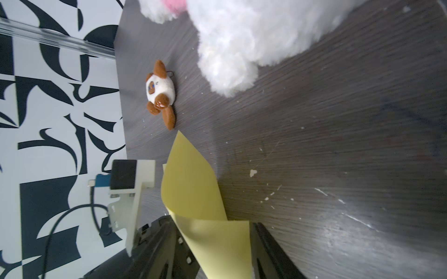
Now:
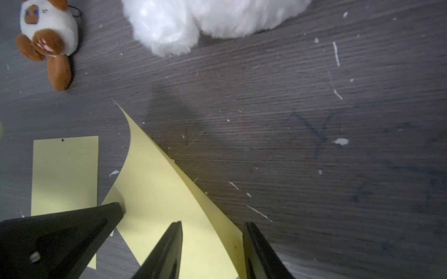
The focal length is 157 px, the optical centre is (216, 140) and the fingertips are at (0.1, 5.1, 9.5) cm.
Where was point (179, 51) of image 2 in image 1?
[244, 88]
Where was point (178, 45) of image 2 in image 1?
[243, 84]
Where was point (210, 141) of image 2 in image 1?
[287, 150]
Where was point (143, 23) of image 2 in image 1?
[216, 80]
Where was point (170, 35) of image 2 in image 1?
[236, 80]
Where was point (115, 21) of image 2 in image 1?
[194, 70]
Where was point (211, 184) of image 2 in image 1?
[296, 191]
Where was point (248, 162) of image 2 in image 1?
[334, 167]
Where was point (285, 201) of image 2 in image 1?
[393, 210]
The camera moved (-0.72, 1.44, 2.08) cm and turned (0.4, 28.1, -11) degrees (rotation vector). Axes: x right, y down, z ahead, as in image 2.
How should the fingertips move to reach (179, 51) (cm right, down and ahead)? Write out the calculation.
In image 1: (244, 88)
Lens distortion: small
Corrected for the turn = (244, 88) rotated by (-0.4, -28.1, 11) degrees = (175, 87)
Disparity in y = 87 - 51 = 36 px
Pixels from centre = 87 - 140 = -53 px
Depth = (focal length * move down - pixels from centre * move ahead) / disparity = (157 * 1.44 - (-53) * 2.08) / 36 = (226.08 - (-110.24)) / 36 = 336.32 / 36 = 9.3 cm
Right of the camera: about -2.2 cm
Down from the camera: about -4.9 cm
From the fingertips = (right, down, depth) - fingertips = (-2.2, -4.9, 9.3) - (0.1, 5.1, 9.5) = (-2.3, -10.0, -0.2) cm
Between the fingers? no
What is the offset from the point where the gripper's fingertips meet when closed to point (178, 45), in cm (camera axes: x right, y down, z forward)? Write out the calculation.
In image 1: (243, 84)
Lens distortion: small
Corrected for the turn = (243, 84) rotated by (-0.4, -28.1, 11) degrees = (175, 83)
Disparity in y = 83 - 45 = 38 px
Pixels from centre = 83 - 140 = -57 px
Depth = (focal length * move down - pixels from centre * move ahead) / disparity = (157 * 1.44 - (-57) * 2.08) / 38 = (226.08 - (-118.56)) / 38 = 344.64 / 38 = 9.1 cm
Right of the camera: about -2.2 cm
Down from the camera: about -5.1 cm
From the fingertips = (right, down, depth) - fingertips = (-2.2, -5.1, 9.1) - (0.1, 5.1, 9.5) = (-2.3, -10.2, -0.4) cm
Between the fingers? no
